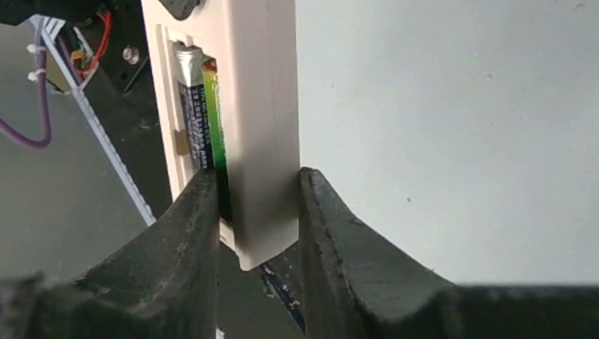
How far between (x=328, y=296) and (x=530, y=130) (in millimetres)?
240

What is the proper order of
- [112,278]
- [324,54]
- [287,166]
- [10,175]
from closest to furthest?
[112,278] → [287,166] → [324,54] → [10,175]

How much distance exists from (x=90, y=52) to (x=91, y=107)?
0.049 m

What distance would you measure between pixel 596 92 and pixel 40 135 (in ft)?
1.493

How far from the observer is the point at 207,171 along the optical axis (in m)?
0.137

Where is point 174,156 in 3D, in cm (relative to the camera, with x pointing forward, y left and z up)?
(15.2, 3.4, 0.4)

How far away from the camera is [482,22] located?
309 mm

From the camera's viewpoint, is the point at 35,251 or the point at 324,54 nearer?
the point at 324,54

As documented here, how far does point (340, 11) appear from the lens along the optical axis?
1.165 feet

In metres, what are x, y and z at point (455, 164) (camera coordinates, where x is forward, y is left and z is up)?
(0.320, -0.084, 0.003)

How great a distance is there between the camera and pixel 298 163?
138 millimetres

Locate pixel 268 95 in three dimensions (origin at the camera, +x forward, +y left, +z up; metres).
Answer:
(0.125, 0.007, 0.016)

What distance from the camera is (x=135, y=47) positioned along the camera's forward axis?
1.454 ft

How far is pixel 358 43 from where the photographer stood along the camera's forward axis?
0.349 metres

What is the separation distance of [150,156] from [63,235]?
0.133 meters

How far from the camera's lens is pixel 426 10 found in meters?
0.325

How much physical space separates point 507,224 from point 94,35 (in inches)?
14.02

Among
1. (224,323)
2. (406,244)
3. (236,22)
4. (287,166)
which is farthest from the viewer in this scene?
(224,323)

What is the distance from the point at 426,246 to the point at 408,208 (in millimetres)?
22

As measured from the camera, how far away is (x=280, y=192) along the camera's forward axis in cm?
13.9

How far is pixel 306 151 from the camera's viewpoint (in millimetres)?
372

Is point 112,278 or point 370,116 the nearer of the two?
point 112,278

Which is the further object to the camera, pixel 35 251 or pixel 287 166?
pixel 35 251
